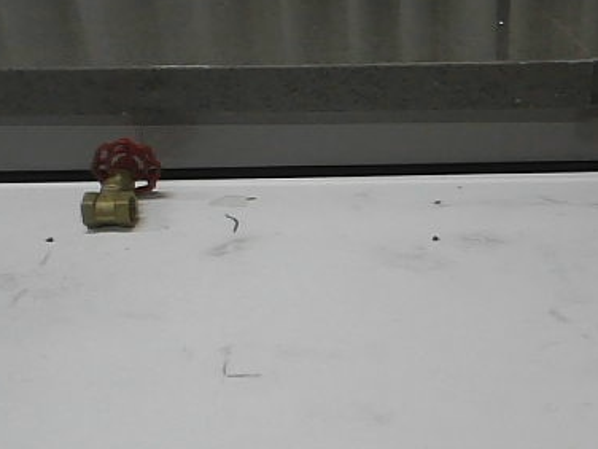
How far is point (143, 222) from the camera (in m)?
0.58
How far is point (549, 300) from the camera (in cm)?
46.7
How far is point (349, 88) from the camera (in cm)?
62.4
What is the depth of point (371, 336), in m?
0.44
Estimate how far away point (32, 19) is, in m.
1.25
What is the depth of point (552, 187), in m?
0.63
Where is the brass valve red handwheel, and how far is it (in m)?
(128, 171), 0.602 m
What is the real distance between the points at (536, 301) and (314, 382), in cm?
14.8
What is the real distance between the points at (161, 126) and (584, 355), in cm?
40.6
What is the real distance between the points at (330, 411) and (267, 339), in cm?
7.5
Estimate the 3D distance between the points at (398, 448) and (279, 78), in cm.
35.8
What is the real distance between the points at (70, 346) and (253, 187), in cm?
23.8
